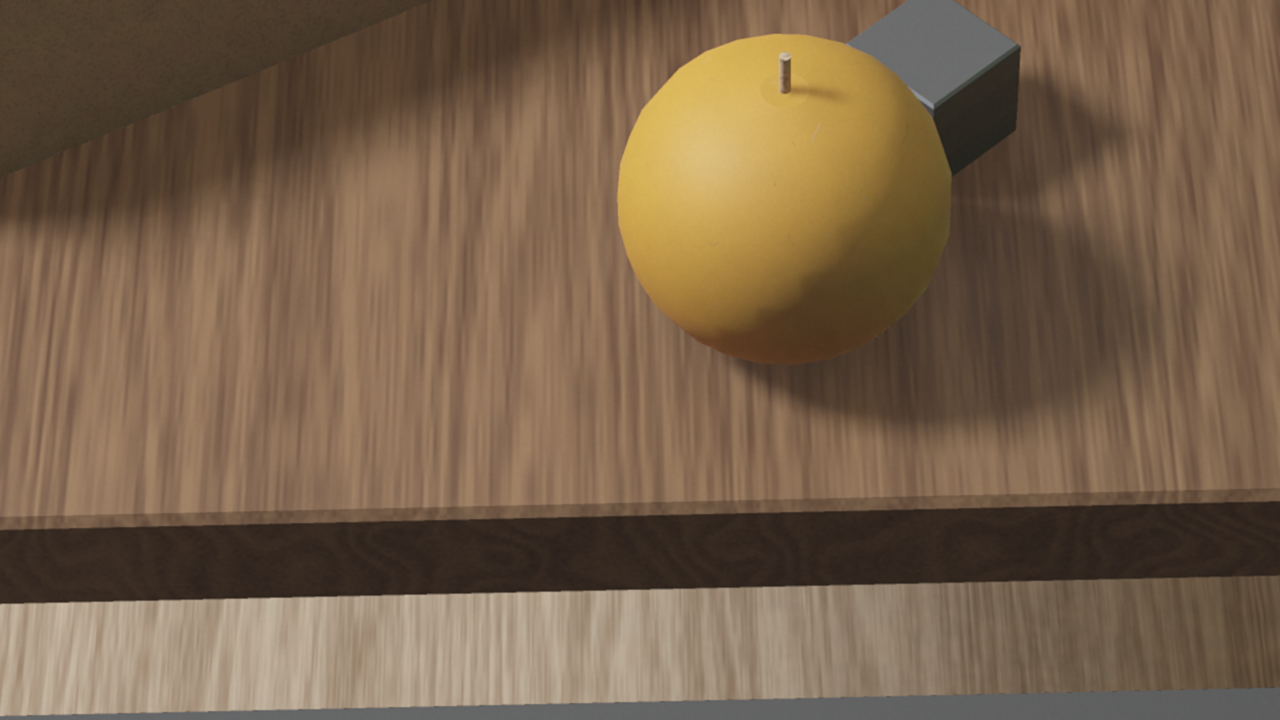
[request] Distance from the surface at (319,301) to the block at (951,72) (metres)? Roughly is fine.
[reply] 0.15
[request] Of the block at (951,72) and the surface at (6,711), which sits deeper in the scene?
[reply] surface at (6,711)
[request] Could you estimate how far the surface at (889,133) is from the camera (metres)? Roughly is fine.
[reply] 0.96
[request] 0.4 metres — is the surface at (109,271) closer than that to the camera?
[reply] nope
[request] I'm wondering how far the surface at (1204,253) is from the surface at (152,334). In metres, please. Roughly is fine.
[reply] 0.24
